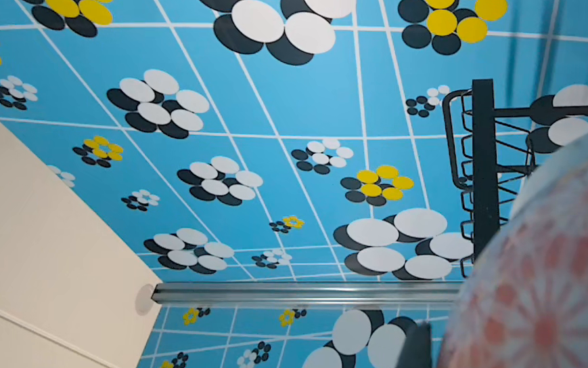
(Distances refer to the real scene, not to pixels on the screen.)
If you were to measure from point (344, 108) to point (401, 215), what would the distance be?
0.252 meters

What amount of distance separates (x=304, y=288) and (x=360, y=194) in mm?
362

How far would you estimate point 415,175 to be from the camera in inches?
26.01

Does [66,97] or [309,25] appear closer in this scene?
[309,25]

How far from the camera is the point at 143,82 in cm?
63.5

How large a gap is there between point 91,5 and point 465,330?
22.44 inches

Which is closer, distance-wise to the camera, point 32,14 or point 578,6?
point 578,6

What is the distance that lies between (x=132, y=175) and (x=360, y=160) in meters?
0.376

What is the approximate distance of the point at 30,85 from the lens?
700 millimetres

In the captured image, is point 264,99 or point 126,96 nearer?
point 264,99

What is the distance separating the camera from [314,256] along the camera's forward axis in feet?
3.046

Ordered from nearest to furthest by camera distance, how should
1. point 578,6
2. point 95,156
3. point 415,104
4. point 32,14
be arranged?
point 578,6
point 415,104
point 32,14
point 95,156

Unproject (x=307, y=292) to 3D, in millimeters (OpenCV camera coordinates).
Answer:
(44, 205, 1032)

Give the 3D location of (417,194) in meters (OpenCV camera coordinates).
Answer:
(0.193, 0.018, 0.697)

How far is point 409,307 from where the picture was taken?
37.46 inches

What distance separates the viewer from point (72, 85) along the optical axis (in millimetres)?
675

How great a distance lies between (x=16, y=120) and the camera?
2.550ft

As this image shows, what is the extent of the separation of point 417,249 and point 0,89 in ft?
2.136

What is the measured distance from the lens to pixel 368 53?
1.625ft

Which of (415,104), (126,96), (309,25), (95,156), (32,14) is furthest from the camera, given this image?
(95,156)

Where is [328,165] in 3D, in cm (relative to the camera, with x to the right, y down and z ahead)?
(5.6, -2.7, 68.8)

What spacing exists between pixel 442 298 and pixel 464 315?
0.913 meters

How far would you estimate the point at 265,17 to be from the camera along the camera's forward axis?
0.495m
